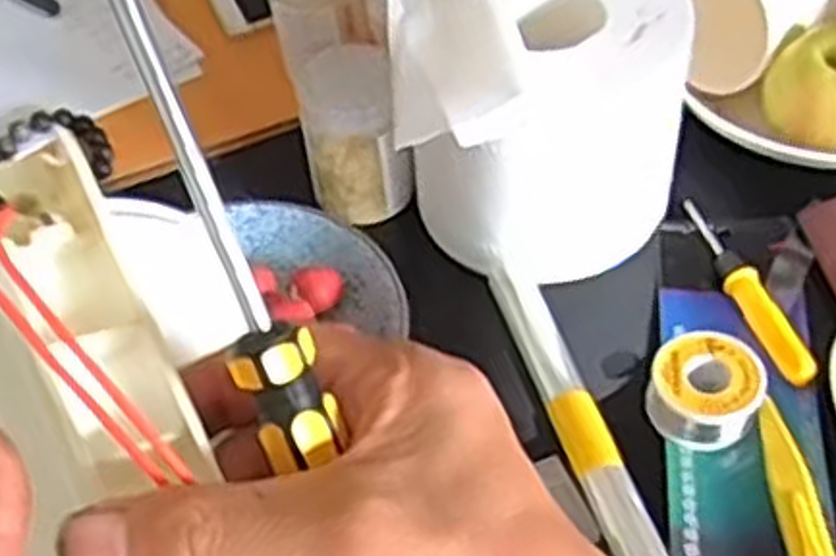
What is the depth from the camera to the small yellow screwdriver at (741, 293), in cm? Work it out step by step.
Edge pixels: (683, 199), (810, 386)
Actual size across the view: about 12.2 cm
Size in pixels = sqrt((810 - 683)^2 + (386 - 199)^2) = 226 px
Focal length: about 1180 px
Depth = focal length * actual size / size in pixels = 1180 * 12.2 / 226 = 63.7 cm
